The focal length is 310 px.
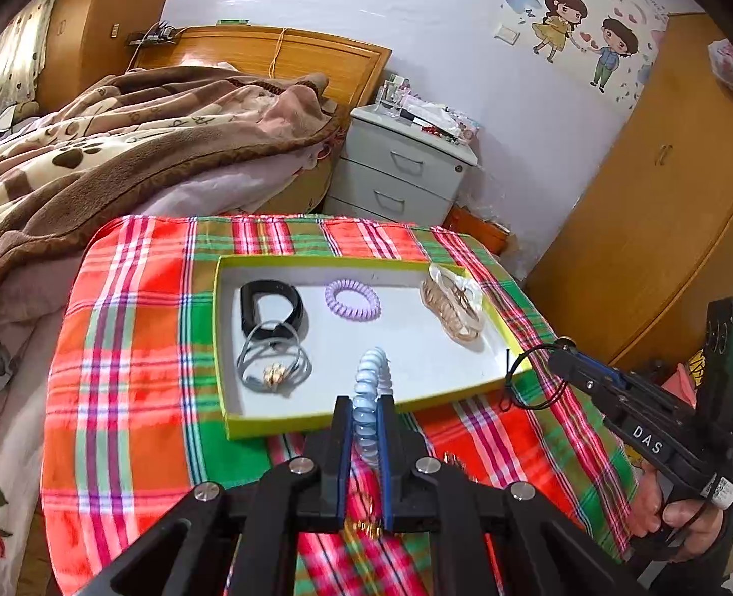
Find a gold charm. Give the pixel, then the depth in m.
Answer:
(274,380), 0.200 m

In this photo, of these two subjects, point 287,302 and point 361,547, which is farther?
point 287,302

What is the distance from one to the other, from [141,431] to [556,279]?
4.734ft

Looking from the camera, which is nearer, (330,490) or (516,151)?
(330,490)

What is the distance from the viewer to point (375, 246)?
0.380 metres

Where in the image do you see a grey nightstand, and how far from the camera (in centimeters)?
[398,166], 88.3 centimeters

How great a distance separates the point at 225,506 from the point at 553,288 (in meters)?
1.421

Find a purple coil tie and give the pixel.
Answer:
(352, 299)

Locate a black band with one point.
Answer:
(270, 306)

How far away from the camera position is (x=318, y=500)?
6.3cm

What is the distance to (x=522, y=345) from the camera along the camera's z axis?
1.138 ft

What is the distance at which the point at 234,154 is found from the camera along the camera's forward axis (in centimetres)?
48.9

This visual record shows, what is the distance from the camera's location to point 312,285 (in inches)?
11.70

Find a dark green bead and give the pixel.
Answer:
(563, 343)

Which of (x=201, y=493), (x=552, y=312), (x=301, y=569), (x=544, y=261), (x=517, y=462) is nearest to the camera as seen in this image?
(x=201, y=493)

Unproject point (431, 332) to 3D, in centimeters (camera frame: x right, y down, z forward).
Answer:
(6.7, 3.5, 30.9)

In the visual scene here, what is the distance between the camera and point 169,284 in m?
0.236

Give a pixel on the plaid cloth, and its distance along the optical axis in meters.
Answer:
(131,382), 0.166 meters

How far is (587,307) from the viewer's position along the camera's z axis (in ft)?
2.995

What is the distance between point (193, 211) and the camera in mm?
437

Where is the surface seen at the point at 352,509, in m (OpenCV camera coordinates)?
(-0.008, 0.134, 0.163)

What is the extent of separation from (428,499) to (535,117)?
147.6 cm

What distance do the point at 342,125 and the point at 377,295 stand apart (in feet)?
2.408
